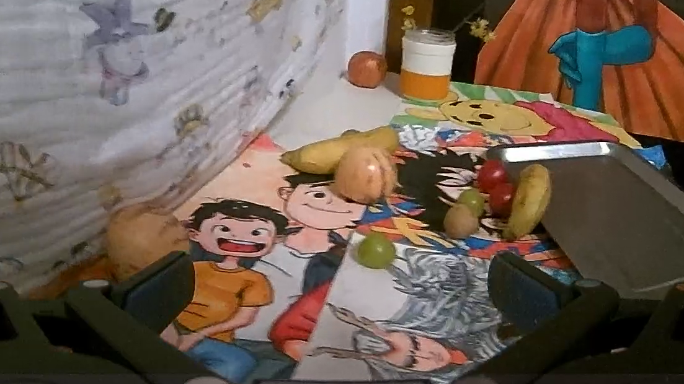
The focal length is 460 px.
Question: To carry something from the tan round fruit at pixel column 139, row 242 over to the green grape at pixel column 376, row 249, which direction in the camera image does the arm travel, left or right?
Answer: Right

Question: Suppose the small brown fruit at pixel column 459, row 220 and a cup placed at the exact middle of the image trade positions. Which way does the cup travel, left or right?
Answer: Right

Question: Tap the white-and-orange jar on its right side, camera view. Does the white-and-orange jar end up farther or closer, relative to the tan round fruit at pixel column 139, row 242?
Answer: Closer

